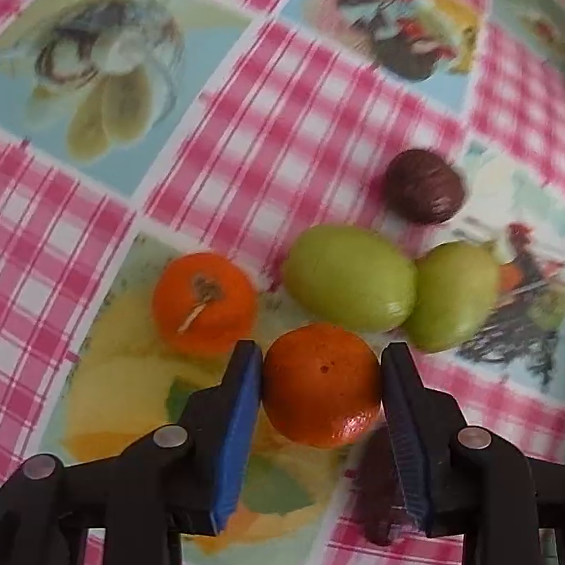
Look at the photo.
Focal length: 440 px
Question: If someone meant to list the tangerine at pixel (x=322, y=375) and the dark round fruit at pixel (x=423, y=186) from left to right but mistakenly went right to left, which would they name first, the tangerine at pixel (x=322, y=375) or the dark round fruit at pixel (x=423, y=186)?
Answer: the dark round fruit

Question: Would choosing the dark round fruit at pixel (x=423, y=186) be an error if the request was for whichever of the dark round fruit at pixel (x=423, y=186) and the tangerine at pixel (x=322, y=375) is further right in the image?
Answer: no

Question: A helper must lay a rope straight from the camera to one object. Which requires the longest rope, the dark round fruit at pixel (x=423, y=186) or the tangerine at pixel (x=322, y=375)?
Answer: the dark round fruit

